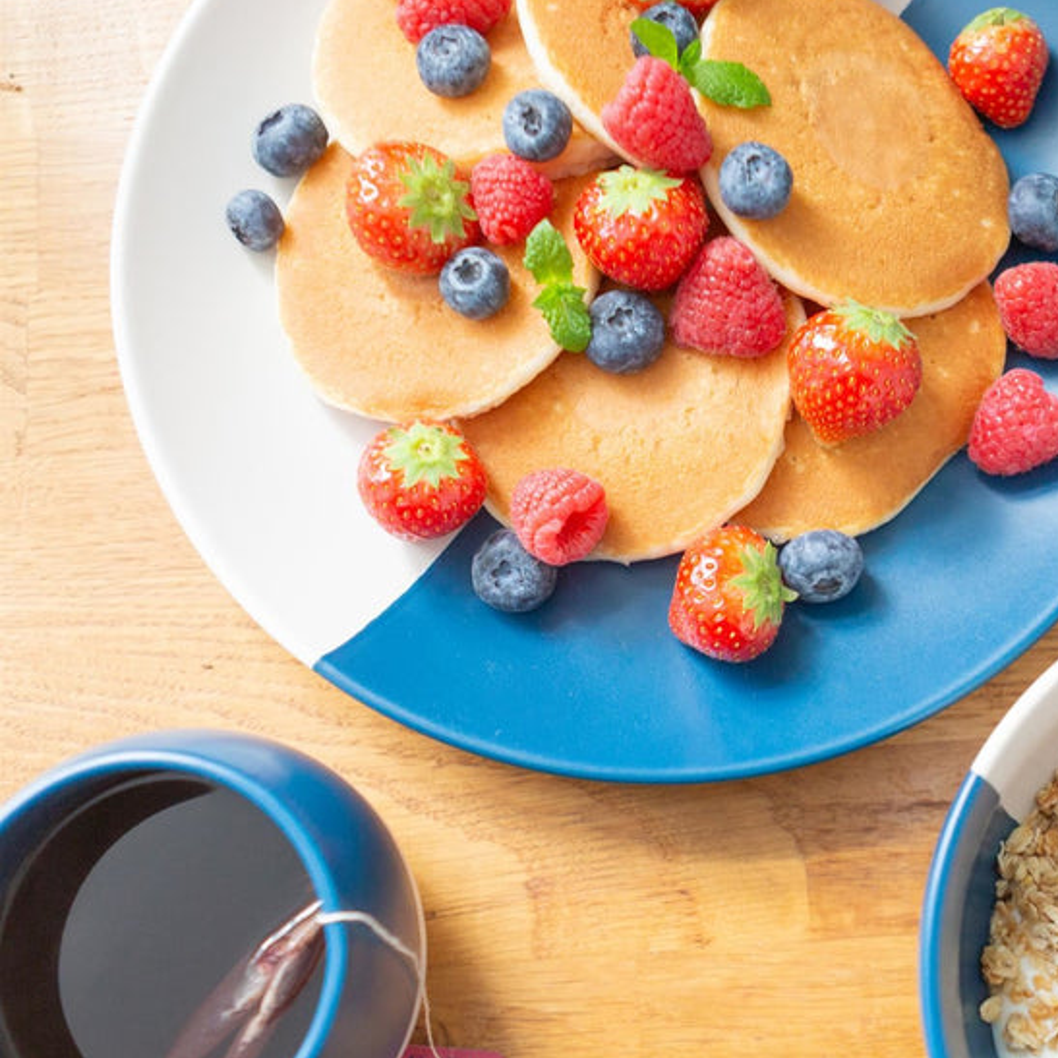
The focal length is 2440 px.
If I drew a straight line from the mint sprig at (706,70) to the tea bag string at (418,973), how long would it be? In m, please.
0.228 m
What's the end-to-end length of the mint sprig at (706,70)? In m, please.
0.039 m
Before I do anything, I need to know how wide the fresh strawberry at (852,370) is. In m, please.
0.031 m
For this image, determine the depth of the mint sprig at (706,70). In m, please.
0.594 m
